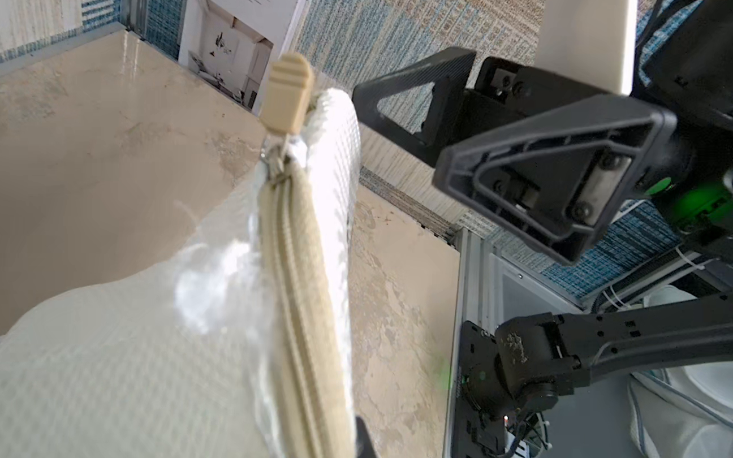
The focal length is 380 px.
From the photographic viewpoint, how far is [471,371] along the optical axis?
0.527 meters

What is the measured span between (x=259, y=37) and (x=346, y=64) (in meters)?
0.149

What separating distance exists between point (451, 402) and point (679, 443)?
0.377m

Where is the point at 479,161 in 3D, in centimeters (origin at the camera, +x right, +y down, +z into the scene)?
(4.2, -2.4, 14.7)

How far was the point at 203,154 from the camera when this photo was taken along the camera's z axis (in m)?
0.546

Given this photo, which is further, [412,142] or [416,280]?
[416,280]

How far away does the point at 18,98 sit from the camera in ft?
1.451

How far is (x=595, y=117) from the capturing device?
14.9 centimetres

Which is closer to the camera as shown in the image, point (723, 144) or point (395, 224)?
point (723, 144)

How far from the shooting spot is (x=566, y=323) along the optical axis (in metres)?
0.449

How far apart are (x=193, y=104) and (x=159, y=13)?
7.50 inches

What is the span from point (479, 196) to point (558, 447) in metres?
0.549

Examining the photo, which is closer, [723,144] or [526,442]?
[723,144]

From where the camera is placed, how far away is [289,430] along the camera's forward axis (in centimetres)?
7.2

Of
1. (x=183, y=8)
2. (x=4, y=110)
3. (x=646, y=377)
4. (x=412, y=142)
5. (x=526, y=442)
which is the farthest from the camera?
(x=646, y=377)

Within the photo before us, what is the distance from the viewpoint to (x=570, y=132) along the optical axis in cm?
14.7

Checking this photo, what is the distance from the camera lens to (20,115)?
1.415ft

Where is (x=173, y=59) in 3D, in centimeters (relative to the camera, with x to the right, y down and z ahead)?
(-35.1, -28.8, 65.8)

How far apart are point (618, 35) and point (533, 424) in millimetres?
505

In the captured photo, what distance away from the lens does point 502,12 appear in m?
0.527

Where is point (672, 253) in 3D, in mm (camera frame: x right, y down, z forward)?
(497, 36, 665)

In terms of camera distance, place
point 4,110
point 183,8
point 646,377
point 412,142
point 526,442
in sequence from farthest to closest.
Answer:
1. point 646,377
2. point 183,8
3. point 526,442
4. point 4,110
5. point 412,142

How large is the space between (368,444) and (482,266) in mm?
664
